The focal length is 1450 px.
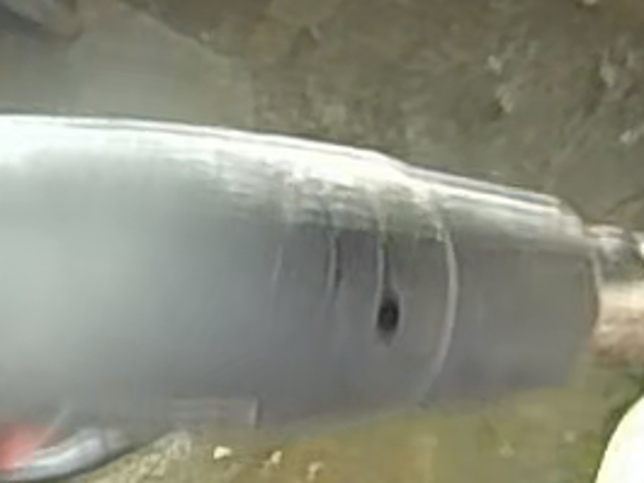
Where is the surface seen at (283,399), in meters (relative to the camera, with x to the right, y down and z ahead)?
(-0.009, 0.036, 0.334)

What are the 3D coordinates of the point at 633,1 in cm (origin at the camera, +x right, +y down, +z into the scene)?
(33.1, -25.8, 162.0)

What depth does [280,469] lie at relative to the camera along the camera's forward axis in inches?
54.33

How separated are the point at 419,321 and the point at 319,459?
1.051 metres

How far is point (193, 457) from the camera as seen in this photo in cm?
138.0

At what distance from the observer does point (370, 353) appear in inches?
13.40

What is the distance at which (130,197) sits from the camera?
0.324 metres

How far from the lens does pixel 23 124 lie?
12.64 inches

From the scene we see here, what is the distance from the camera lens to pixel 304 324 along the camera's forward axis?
334 mm

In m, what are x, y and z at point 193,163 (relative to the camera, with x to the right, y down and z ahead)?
(-0.029, -0.018, 0.328)

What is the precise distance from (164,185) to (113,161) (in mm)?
13

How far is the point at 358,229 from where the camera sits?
340mm

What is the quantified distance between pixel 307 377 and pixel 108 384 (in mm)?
46

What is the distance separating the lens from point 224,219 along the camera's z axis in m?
0.329

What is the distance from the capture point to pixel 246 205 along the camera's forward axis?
1.083 feet

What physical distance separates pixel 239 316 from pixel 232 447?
107.7cm

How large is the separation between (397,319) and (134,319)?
0.202 feet
